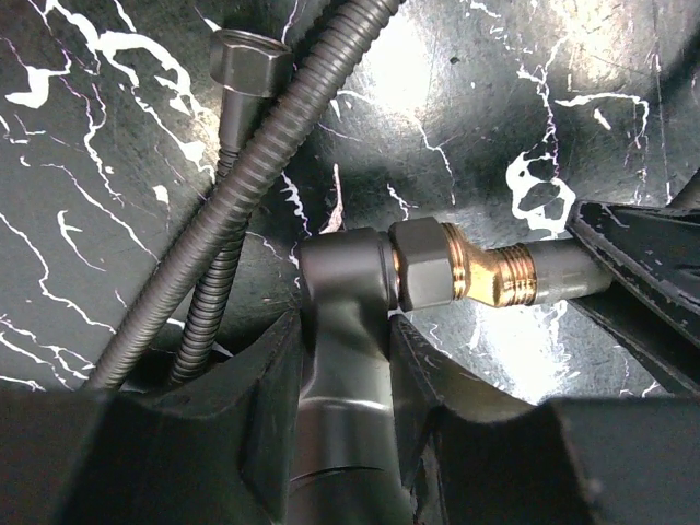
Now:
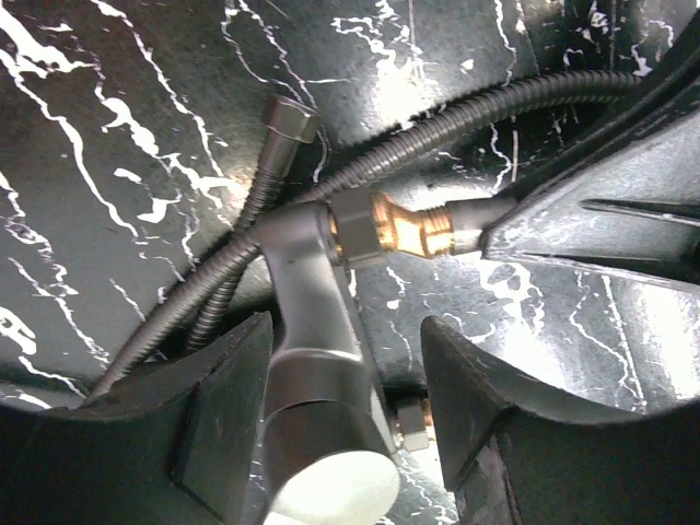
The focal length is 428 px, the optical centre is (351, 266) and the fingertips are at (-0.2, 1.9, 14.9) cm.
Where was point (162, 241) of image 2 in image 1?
[51, 138]
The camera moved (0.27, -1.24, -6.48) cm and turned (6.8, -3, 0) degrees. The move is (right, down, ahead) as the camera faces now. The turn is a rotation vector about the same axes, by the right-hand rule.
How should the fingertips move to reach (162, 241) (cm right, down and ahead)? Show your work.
Same point in image 1: (51, 138)
Lens distortion: small
Corrected for the turn = (51, 138) rotated by (-6.8, 3, 0) degrees = (91, 195)
Shift in x = 91 − 162 = -71 px
Pixels from centre = 91 − 351 = -260 px
Depth = (focal length × move right − pixels from centre × move ahead) ÷ shift = (428 × 0.27 − (-260) × (-6.48)) ÷ (-71) = (115.56 − 1684.8) ÷ (-71) = -1569.24 ÷ (-71) = 22.1 cm
Right of the camera = (x − centre x) × depth ÷ focal length = (162 − 351) × 22.1 ÷ 428 = -9.8 cm
Down from the camera = (y − centre y) × depth ÷ focal length = (241 − 266) × 22.1 ÷ 428 = -1.3 cm
From the fingertips = (right, down, depth) − fingertips = (-9.8, -1.3, 22.1) − (-0.2, 1.9, 14.9) = (-9.6, -3.2, 7.2) cm
Between the fingers? no
